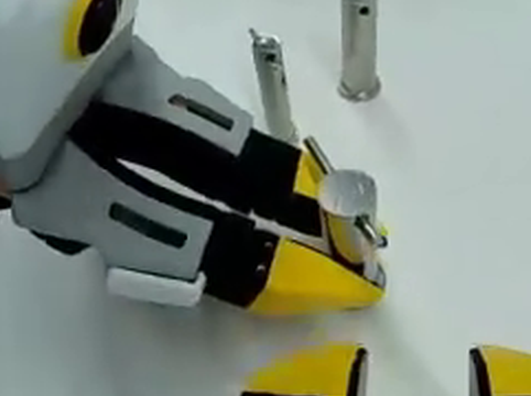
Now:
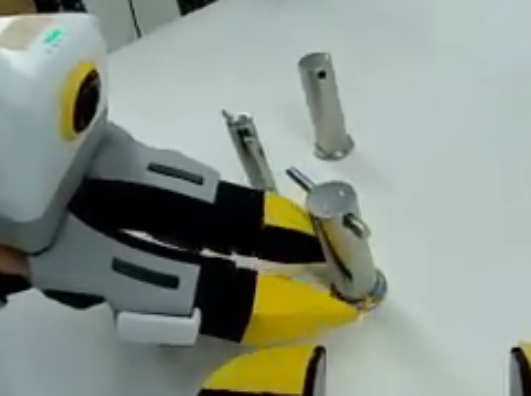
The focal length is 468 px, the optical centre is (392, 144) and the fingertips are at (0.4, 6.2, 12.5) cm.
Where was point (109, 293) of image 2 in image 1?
[102, 243]
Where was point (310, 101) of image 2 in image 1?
[345, 35]
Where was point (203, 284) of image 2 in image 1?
[213, 245]
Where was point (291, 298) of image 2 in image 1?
[313, 274]
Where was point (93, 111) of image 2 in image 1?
[109, 28]
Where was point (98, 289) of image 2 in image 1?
[90, 237]
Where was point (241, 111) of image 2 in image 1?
[270, 33]
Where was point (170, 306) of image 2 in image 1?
[171, 267]
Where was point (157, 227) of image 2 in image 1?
[171, 168]
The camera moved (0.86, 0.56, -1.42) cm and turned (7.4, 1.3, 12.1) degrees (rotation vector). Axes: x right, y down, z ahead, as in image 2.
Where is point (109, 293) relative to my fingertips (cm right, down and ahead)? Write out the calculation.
Match in image 1: (102, 243)
Lens distortion: too large to triangulate
Depth by eye: about 13.2 cm
Right of the camera: about -9.7 cm
Down from the camera: about 5.1 cm
From the fingertips = (right, down, depth) - fingertips = (-9.7, 5.1, 13.2) - (0.4, 6.2, 12.5) = (-10.1, -1.1, 0.7) cm
Is that point where the fingertips would close? no
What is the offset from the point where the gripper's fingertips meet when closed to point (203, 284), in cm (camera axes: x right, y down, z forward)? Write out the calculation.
Match in image 1: (213, 245)
Lens distortion: too large to triangulate
Depth by eye: about 15.5 cm
Right of the camera: about -6.9 cm
Down from the camera: about 5.1 cm
From the fingertips = (right, down, depth) - fingertips = (-6.9, 5.1, 15.5) - (0.4, 6.2, 12.5) = (-7.3, -1.1, 3.0) cm
Is that point where the fingertips would close? no
